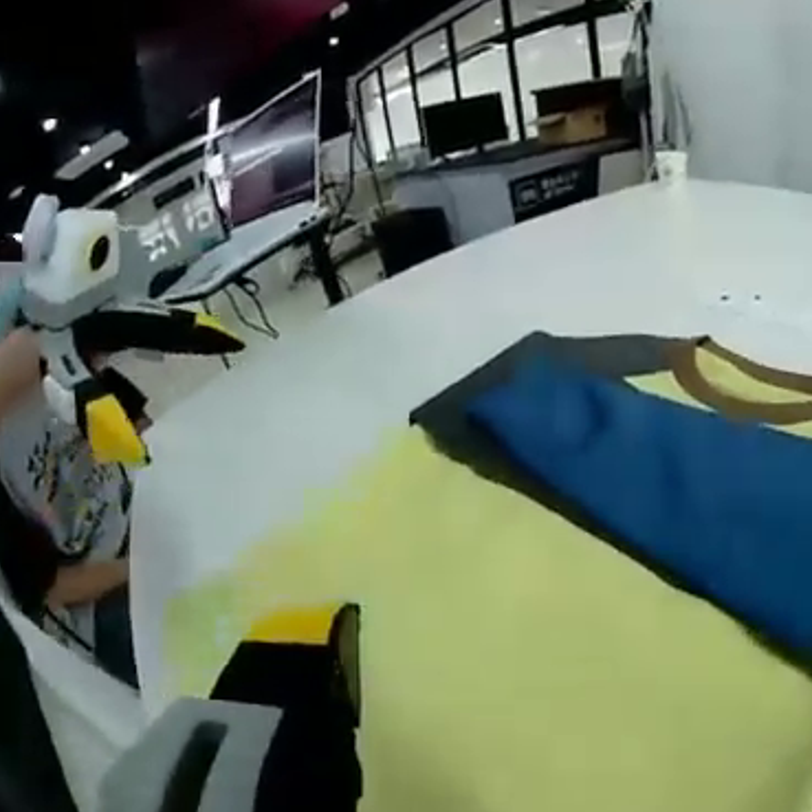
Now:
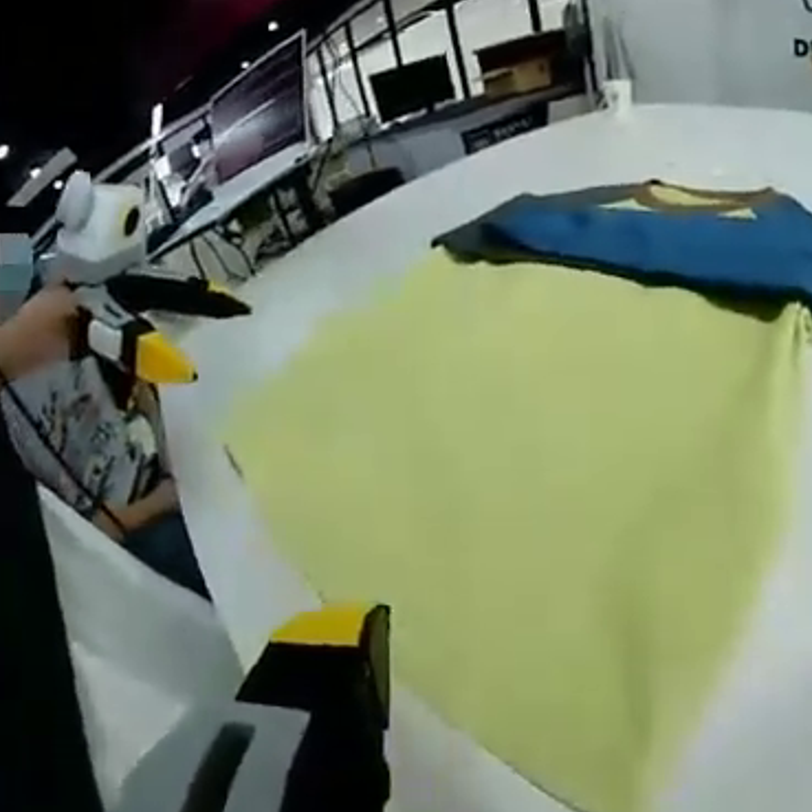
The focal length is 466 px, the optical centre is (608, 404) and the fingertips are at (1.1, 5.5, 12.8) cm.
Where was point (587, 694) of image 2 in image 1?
out of view
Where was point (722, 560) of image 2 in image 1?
out of view
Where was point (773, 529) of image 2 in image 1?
out of view
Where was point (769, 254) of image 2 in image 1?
out of view
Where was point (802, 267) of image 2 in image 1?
out of view
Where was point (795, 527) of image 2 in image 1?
out of view
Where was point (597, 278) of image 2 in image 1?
[608, 551]
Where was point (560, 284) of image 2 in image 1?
[563, 542]
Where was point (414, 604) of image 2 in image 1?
out of view
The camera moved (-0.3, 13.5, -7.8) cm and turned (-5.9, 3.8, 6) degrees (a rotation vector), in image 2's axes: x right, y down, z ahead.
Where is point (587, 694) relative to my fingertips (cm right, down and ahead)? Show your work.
In image 1: out of view, so can't triangulate
Estimated depth ≈ 12.1 cm
Right of the camera ≈ -0.6 cm
Down from the camera ≈ 8.8 cm
From the fingertips = (right, down, depth) - fingertips = (-0.6, 8.8, 12.1) - (1.1, 5.5, 12.8) = (-1.7, 3.3, -0.7) cm
Between the fingers? no
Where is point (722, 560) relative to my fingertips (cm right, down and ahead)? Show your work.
In image 1: out of view, so can't triangulate
Estimated depth ≈ 14.8 cm
Right of the camera ≈ 3.9 cm
Down from the camera ≈ 5.3 cm
From the fingertips = (right, down, depth) - fingertips = (3.9, 5.3, 14.8) - (1.1, 5.5, 12.8) = (2.8, -0.2, 2.0) cm
Between the fingers? no
